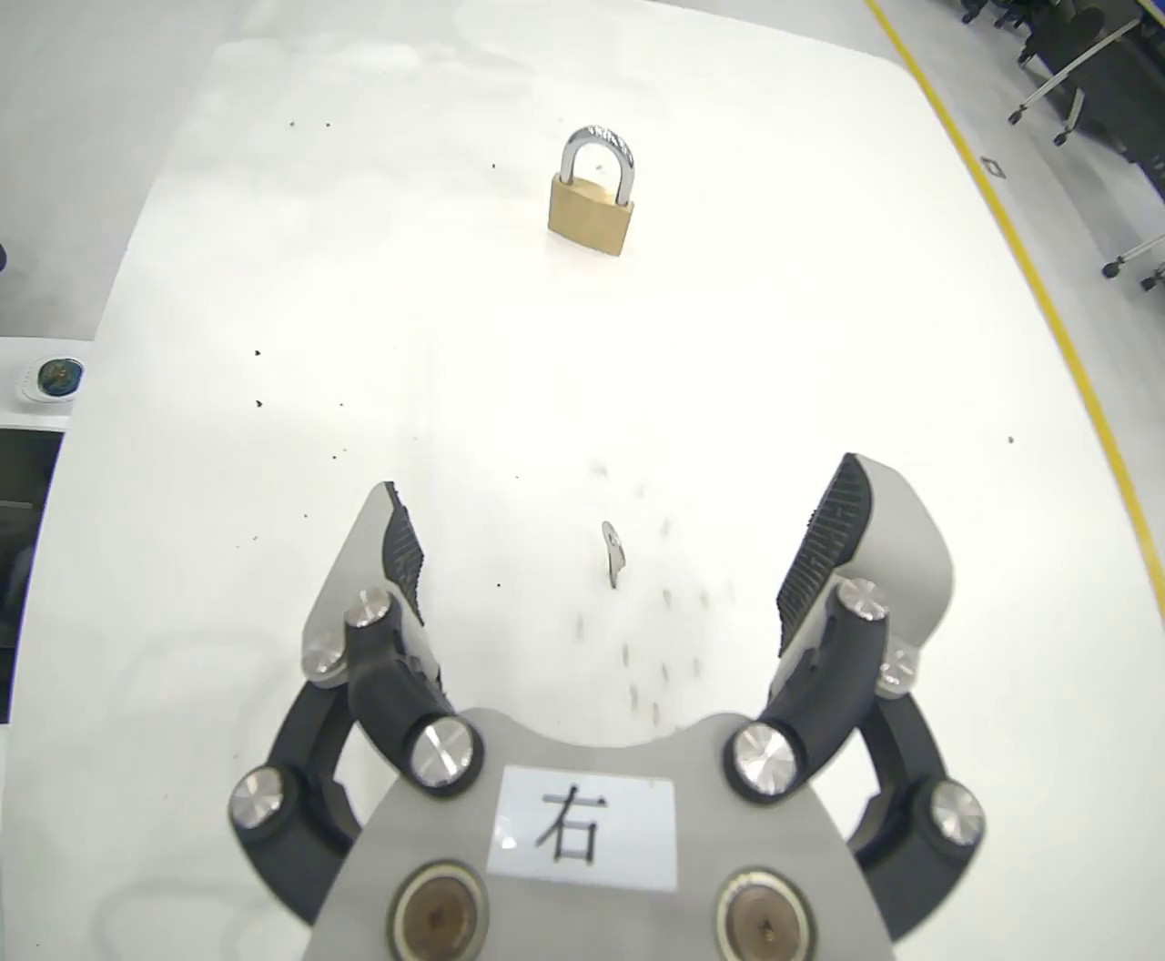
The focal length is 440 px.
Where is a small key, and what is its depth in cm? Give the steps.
Location: (613, 554)
Edges: (610, 523), (618, 577)
Size in the image = sqrt((618 - 610)**2 + (577 - 523)**2) = 55 px
Physical size ~ 2.3 cm
Depth = focal length * physical size / size in the image = 440 * 2.3 / 55 = 18.4 cm
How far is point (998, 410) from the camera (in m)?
0.255
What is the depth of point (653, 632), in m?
0.178
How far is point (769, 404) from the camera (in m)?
0.226
